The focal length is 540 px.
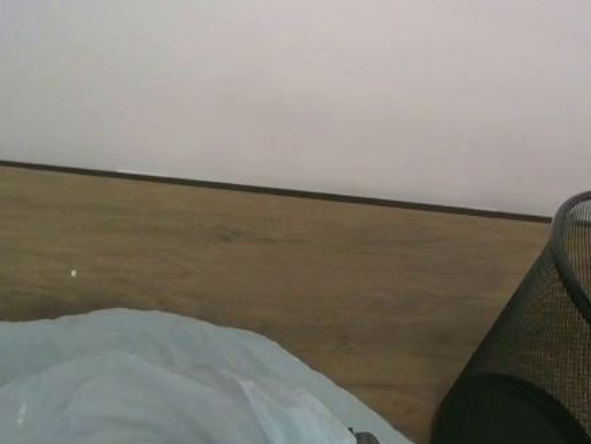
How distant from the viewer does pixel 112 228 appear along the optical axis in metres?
0.637

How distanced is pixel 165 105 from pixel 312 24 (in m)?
0.201

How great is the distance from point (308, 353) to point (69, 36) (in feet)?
1.404

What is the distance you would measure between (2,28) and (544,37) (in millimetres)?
630

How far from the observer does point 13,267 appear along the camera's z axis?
0.566 metres

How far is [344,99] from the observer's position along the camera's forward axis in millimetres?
707

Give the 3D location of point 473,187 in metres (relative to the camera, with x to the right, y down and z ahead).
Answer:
(0.283, -0.054, 0.846)

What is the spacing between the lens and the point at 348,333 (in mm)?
602

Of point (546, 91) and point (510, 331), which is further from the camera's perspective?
point (546, 91)

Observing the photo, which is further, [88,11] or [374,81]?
[374,81]

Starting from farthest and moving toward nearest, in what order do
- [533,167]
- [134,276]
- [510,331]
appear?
1. [533,167]
2. [134,276]
3. [510,331]

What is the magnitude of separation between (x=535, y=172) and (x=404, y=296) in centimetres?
34.9

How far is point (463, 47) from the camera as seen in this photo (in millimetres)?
679

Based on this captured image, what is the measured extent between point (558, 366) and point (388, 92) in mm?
440

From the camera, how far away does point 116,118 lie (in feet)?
2.243

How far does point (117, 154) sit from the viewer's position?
28.24 inches

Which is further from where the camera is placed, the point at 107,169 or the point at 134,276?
the point at 107,169

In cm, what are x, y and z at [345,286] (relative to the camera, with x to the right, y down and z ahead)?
(6.2, 7.9, 65.5)

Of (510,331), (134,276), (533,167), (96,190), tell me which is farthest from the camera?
(533,167)

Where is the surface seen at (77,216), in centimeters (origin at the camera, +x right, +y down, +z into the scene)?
(-25.1, -0.5, 63.9)

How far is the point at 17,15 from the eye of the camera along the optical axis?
59.0 cm

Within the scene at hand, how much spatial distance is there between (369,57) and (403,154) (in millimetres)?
165

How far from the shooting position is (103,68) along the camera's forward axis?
2.096 feet
